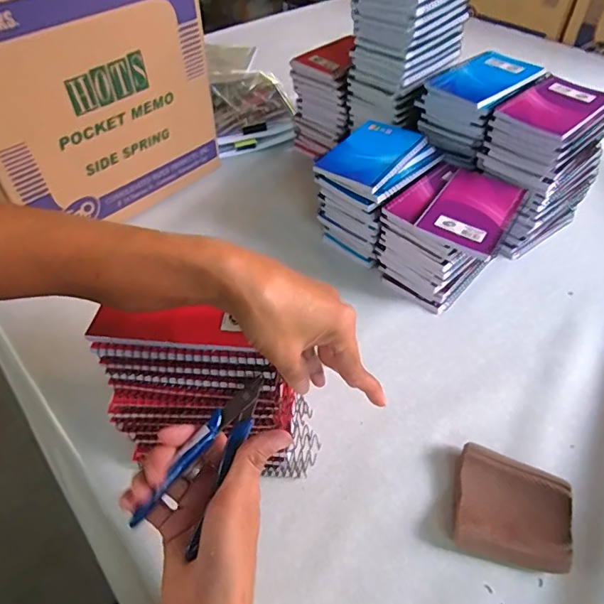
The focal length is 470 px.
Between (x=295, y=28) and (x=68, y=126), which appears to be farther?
(x=295, y=28)

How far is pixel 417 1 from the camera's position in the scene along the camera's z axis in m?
0.537

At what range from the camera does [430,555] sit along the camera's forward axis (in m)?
0.378

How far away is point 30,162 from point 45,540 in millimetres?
1026

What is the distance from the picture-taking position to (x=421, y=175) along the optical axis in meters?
0.563

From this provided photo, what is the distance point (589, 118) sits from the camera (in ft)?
1.708

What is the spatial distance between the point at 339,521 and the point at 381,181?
0.352 metres

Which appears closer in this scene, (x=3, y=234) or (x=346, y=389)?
(x=3, y=234)

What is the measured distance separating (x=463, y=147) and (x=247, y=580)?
1.768 ft

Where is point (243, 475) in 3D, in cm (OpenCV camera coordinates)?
(-3.6, 10.8, 29.2)

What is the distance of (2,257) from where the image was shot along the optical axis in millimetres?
234

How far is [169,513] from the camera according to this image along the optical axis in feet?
1.070

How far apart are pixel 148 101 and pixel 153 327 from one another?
1.223 feet

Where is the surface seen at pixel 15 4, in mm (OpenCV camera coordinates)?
(-269, -279, 442)

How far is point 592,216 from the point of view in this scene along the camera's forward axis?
2.199ft

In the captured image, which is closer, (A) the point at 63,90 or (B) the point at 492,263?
(A) the point at 63,90

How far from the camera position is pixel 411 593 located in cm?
36.0

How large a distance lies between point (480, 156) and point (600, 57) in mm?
775

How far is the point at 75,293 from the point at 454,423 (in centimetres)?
35.9

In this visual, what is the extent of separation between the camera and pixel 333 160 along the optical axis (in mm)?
553

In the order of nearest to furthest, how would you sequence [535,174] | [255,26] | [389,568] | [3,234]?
[3,234] < [389,568] < [535,174] < [255,26]

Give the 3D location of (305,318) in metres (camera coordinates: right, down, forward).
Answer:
(0.002, 0.010, 0.285)

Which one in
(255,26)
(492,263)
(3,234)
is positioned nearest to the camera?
(3,234)
